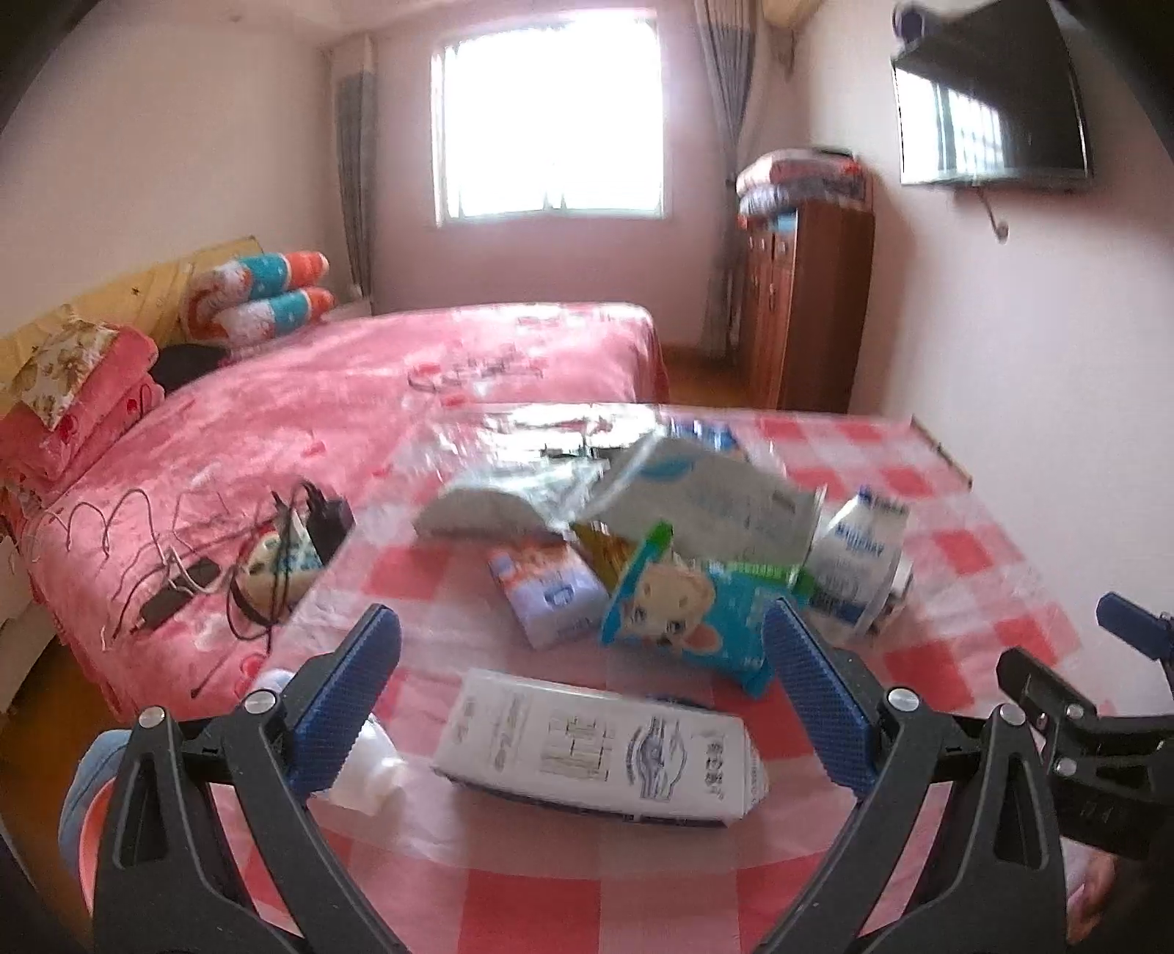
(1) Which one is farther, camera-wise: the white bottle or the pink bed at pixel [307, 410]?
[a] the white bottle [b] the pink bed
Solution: [b] the pink bed
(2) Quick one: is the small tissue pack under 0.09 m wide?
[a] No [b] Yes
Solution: [b] Yes
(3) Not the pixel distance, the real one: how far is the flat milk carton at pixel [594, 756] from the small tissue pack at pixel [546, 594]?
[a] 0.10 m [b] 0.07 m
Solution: [a] 0.10 m
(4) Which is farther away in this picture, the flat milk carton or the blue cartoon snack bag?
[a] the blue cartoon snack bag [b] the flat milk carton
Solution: [a] the blue cartoon snack bag
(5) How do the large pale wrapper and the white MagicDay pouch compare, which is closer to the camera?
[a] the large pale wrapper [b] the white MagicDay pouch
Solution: [b] the white MagicDay pouch
